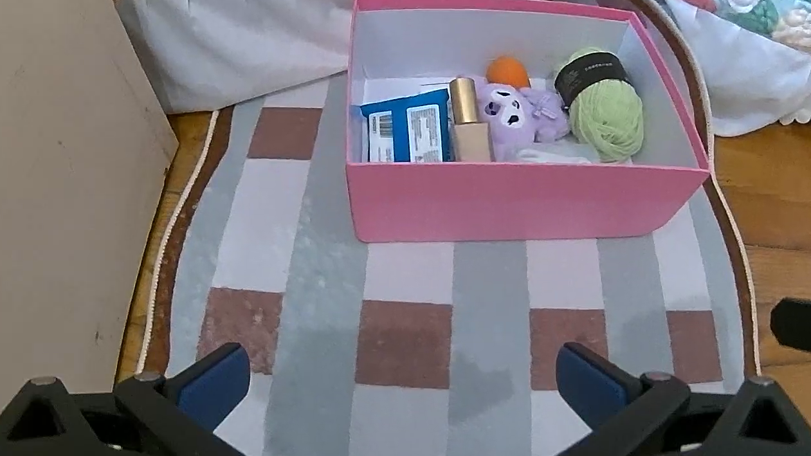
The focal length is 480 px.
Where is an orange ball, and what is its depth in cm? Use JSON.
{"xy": [507, 72], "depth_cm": 45.2}
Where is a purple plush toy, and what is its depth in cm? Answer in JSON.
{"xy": [516, 115], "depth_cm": 42.3}
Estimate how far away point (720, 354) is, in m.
0.35
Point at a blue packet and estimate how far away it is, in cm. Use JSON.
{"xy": [405, 134], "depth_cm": 41.8}
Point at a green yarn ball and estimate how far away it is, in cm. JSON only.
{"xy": [608, 121], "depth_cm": 39.5}
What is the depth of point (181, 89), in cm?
43.7
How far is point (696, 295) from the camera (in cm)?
38.2
